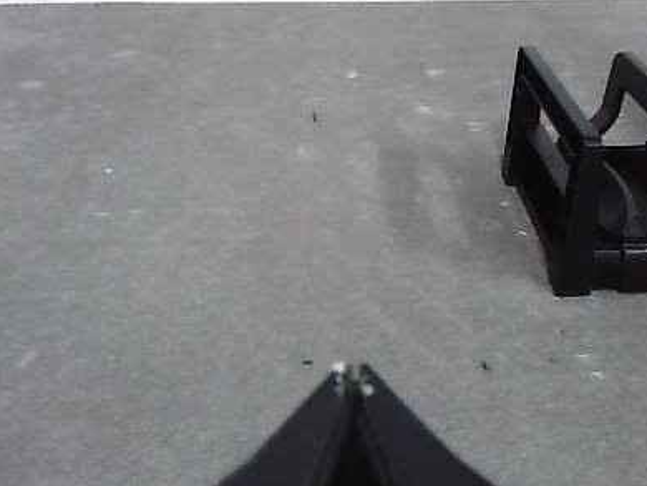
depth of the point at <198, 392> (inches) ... 11.7
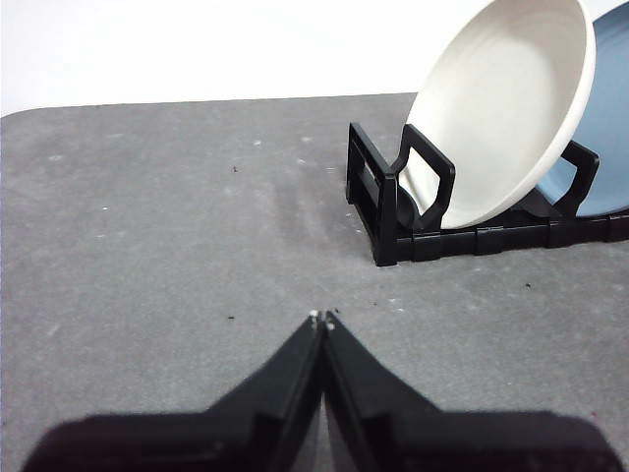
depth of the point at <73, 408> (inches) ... 9.6
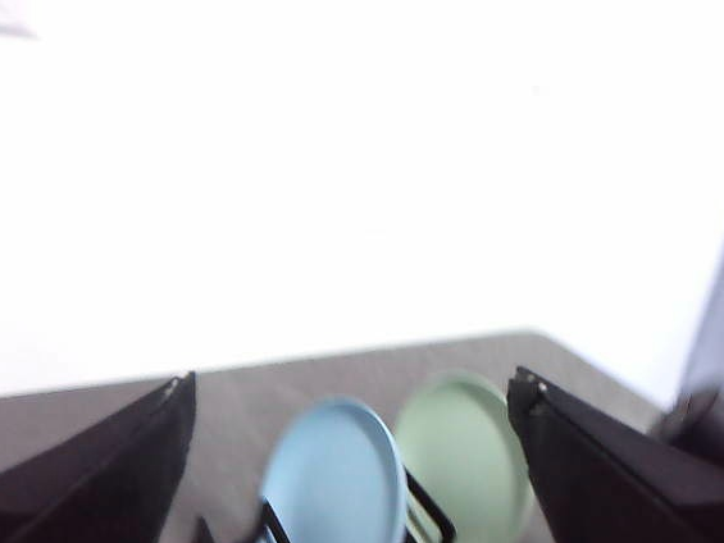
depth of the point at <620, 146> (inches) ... 46.2
